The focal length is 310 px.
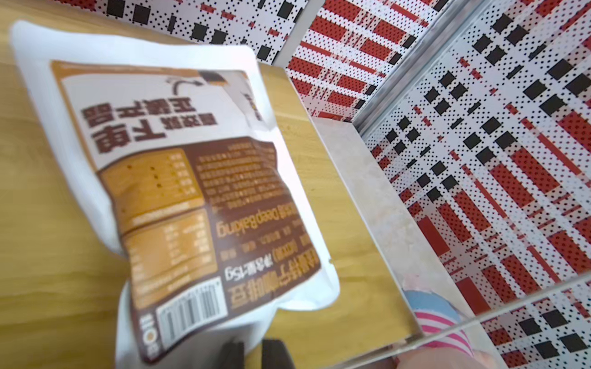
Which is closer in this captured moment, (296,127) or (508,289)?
(296,127)

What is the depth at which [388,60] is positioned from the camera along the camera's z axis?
2.012 feet

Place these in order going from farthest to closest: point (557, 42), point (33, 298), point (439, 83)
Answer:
1. point (439, 83)
2. point (557, 42)
3. point (33, 298)

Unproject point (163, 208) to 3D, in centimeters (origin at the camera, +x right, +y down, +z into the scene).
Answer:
(-4.1, 0.7, 9.0)

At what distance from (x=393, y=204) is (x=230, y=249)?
50.3 cm

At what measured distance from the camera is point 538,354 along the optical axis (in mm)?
507

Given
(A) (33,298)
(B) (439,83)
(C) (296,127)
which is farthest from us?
(B) (439,83)

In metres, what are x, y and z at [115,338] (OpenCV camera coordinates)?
(-0.054, 0.044, 0.086)

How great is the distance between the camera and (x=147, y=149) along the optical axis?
9.6cm

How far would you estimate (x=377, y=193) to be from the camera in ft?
1.83

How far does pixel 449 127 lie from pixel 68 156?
2.039 ft

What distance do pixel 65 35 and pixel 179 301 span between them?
103 mm

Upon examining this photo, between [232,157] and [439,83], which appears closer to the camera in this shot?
[232,157]

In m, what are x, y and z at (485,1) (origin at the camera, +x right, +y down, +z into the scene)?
(0.301, -0.278, 0.547)

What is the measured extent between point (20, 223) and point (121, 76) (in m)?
0.06

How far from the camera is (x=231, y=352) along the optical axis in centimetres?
8.5

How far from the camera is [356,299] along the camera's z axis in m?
0.15

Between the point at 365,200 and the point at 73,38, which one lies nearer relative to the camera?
the point at 73,38

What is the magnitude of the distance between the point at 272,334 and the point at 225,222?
4.7 centimetres

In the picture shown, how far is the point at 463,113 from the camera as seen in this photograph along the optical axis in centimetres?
58.2

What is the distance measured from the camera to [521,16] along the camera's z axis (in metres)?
0.52

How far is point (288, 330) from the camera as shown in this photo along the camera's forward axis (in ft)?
0.40

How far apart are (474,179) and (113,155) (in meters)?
0.60
